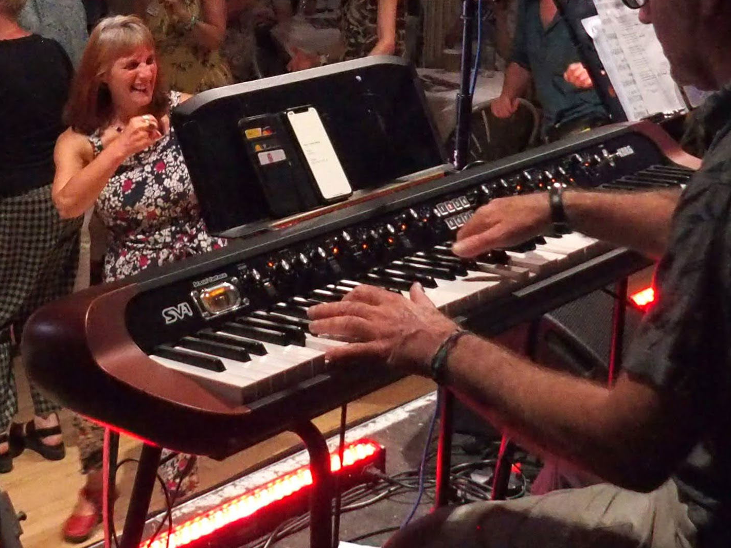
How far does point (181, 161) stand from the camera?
3.34m

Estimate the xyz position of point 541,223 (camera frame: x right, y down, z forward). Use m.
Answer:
(0.29, -0.09, 2.29)

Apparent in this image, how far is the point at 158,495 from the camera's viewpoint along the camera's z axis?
3735mm

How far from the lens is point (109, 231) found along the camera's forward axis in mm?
3406

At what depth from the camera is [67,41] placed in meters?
4.75

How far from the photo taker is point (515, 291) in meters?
2.21

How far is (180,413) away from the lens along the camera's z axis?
1684 millimetres

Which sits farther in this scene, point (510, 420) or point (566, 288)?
point (566, 288)

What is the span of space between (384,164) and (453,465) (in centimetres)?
132

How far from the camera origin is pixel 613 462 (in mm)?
1542

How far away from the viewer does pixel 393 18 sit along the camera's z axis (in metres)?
5.20

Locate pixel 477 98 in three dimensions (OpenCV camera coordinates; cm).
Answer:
(48, -76, 591)

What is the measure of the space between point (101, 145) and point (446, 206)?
132cm

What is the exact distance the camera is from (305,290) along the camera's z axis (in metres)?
2.08

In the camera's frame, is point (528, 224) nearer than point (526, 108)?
Yes

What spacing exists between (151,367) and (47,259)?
2.32 m

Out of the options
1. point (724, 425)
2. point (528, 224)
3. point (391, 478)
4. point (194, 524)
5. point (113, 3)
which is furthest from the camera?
point (113, 3)

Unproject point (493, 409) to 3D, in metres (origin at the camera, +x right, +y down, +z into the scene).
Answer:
(0.15, 0.16, 1.65)

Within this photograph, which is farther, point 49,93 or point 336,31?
point 336,31

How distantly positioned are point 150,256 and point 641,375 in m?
1.97

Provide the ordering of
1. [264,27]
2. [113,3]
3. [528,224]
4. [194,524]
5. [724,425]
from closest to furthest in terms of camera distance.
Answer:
[724,425]
[528,224]
[194,524]
[264,27]
[113,3]

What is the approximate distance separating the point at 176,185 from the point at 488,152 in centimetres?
281

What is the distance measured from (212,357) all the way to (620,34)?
1.72 metres
